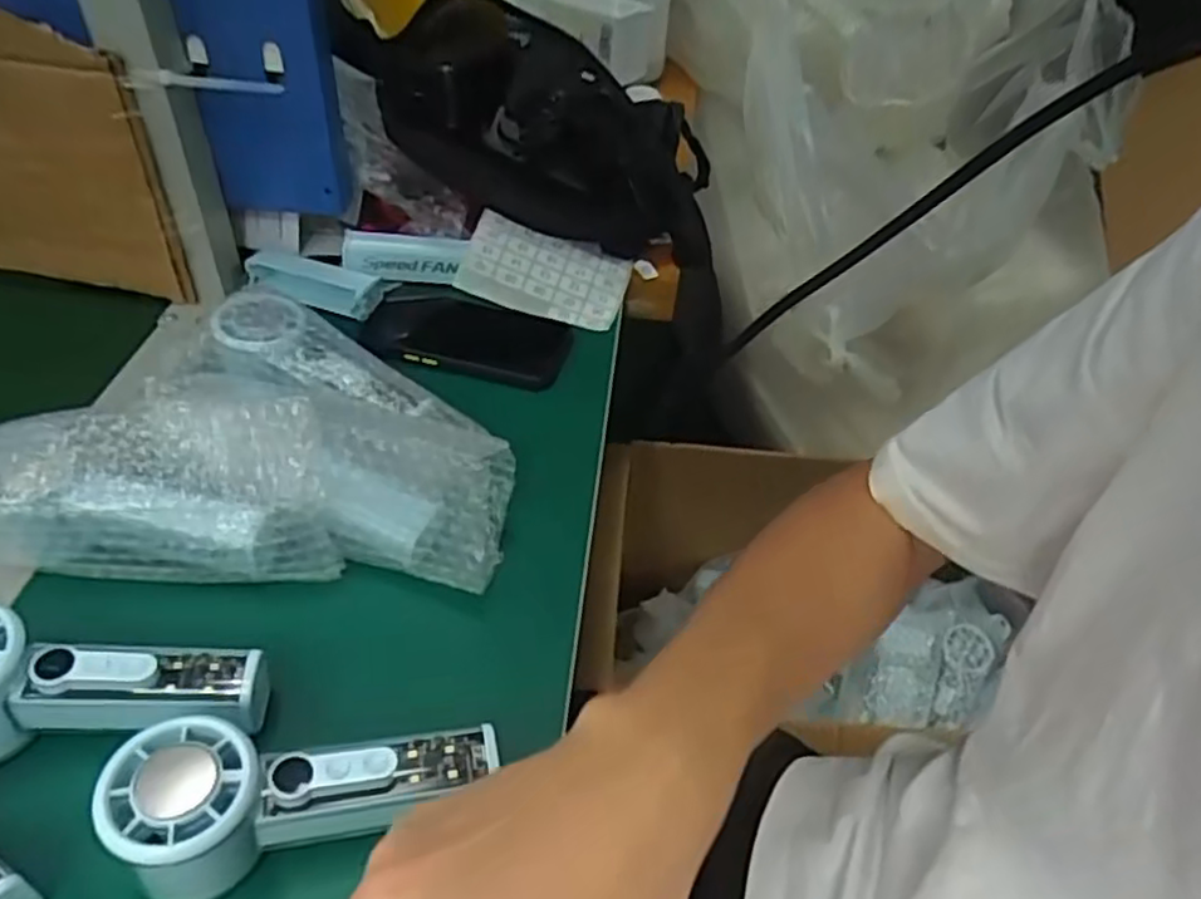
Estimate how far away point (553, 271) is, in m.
0.653
